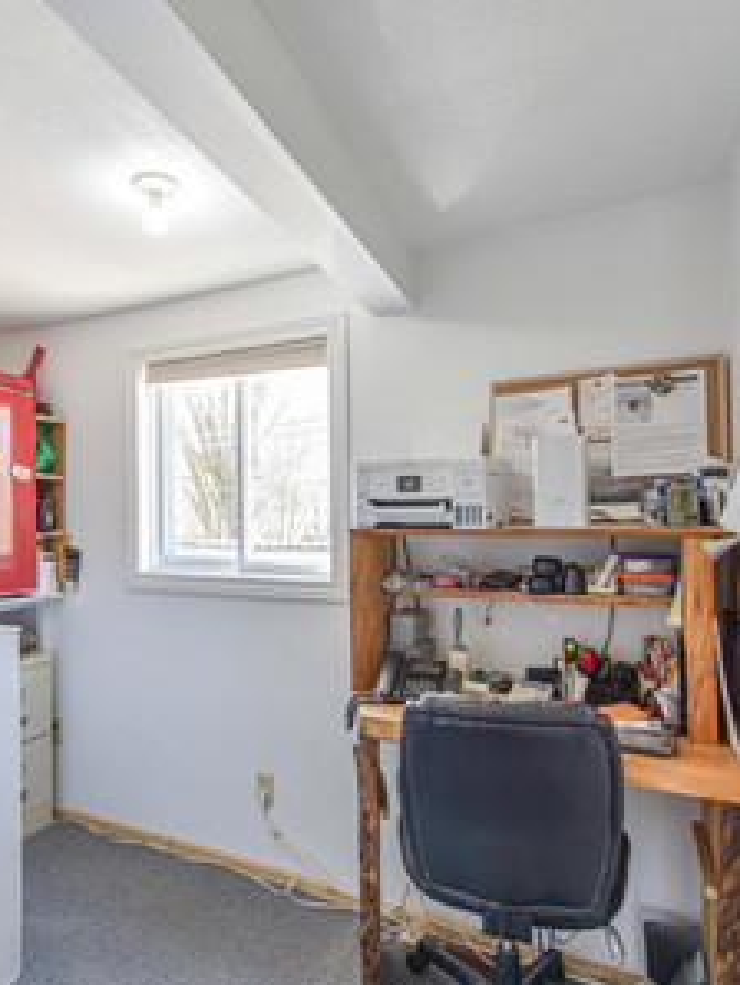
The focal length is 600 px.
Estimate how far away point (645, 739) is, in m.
1.55
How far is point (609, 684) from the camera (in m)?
1.82
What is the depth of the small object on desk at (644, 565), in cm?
174.7
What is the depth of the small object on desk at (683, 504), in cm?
162.0
